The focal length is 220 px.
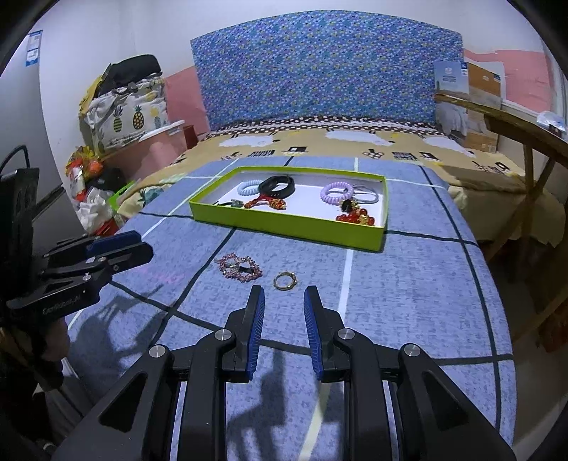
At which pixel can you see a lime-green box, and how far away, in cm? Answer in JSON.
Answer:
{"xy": [284, 228], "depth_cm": 26.4}

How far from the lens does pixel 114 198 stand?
85.5cm

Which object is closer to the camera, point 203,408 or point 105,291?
point 203,408

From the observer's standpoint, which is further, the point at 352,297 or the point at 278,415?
the point at 352,297

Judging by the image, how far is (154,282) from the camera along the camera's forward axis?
0.229m

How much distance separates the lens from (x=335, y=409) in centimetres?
11.1

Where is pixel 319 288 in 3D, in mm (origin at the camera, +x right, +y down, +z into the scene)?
(35, 48, 203)

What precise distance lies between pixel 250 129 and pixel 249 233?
117.0 centimetres

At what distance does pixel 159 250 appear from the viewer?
28.0 cm

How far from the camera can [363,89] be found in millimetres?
1115

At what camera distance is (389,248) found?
0.755ft

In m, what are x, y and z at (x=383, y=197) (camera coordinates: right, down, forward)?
(0.156, -0.063, 0.309)

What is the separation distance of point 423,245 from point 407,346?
20.5 centimetres

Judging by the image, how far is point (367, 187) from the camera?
332 mm

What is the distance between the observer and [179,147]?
114.6 cm

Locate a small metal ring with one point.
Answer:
(284, 279)

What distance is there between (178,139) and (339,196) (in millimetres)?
1216

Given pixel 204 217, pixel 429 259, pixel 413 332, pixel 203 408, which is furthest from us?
pixel 204 217

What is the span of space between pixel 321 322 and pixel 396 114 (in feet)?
5.168

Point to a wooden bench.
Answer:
(514, 124)
